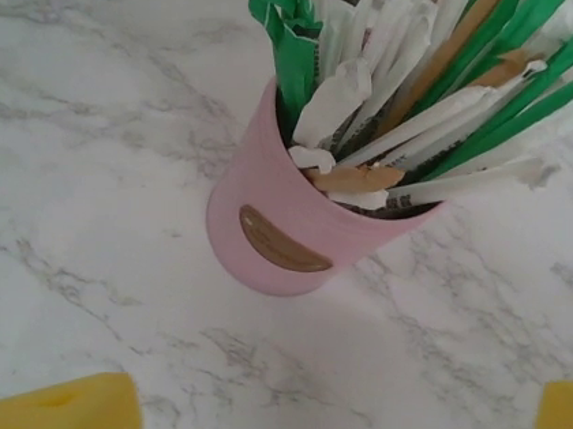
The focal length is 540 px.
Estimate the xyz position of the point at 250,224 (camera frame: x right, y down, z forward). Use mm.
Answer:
(-19, 5, 290)

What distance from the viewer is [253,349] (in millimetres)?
353

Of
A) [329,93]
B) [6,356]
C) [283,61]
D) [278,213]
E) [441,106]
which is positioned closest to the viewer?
[329,93]

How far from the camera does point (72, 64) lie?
0.384m

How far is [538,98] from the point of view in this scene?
22.3 centimetres

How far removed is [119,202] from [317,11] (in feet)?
0.694

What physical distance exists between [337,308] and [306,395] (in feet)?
0.214

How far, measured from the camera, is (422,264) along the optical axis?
0.416 meters

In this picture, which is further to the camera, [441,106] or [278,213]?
[278,213]

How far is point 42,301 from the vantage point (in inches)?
12.80

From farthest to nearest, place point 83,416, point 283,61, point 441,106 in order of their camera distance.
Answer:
point 441,106, point 283,61, point 83,416

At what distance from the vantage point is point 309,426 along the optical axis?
34.5 cm

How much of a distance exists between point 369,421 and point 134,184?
0.227 meters

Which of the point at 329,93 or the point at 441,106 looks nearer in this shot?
the point at 329,93

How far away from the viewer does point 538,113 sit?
216 mm

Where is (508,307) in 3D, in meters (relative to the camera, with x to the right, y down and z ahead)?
(0.185, 0.077, 0.428)

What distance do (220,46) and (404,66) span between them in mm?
256

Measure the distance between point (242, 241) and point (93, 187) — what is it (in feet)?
0.376

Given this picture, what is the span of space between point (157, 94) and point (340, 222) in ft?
0.708

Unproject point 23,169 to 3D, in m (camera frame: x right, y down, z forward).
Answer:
(-0.163, -0.028, 0.349)

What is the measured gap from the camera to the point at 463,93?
21.7 centimetres

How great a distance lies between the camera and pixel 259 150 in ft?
0.822

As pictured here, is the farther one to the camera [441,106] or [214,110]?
[214,110]
